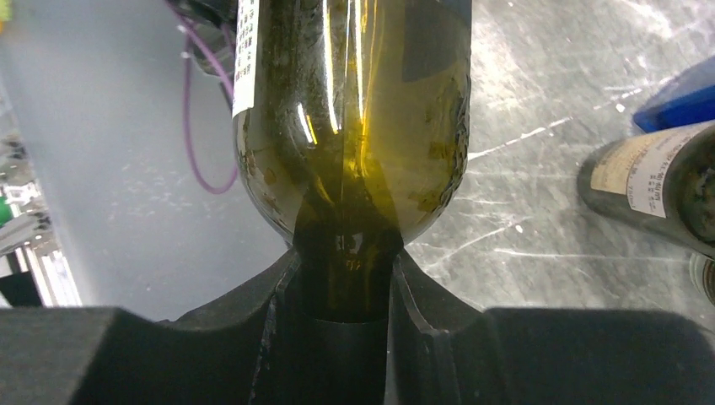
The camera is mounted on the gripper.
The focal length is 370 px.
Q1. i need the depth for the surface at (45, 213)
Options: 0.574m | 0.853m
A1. 0.574m

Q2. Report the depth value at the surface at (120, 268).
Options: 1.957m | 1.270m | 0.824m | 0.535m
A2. 0.535m

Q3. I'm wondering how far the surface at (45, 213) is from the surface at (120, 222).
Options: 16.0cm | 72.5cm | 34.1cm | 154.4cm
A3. 16.0cm

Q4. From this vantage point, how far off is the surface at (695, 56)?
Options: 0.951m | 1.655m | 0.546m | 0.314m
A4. 0.314m

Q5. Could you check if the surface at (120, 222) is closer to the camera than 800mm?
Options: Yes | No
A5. Yes

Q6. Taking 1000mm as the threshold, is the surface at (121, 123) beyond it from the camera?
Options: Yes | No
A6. No

